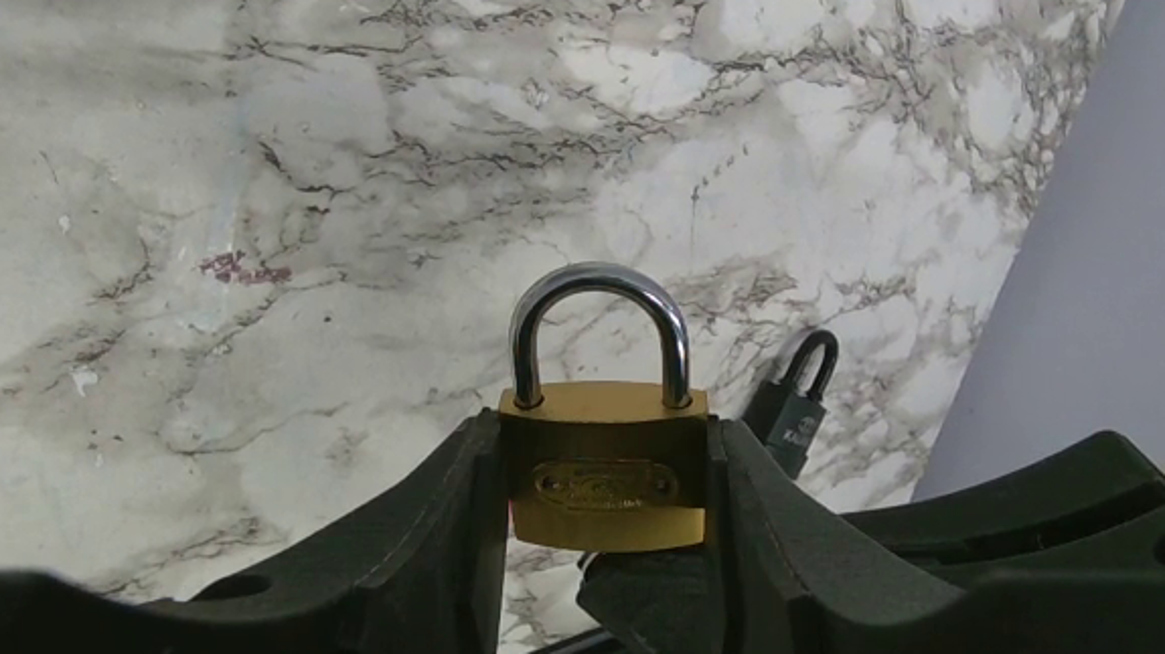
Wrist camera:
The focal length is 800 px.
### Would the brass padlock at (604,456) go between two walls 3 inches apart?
Yes.

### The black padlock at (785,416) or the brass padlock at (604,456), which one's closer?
brass padlock

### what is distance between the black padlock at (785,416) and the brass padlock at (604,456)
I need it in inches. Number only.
12.8

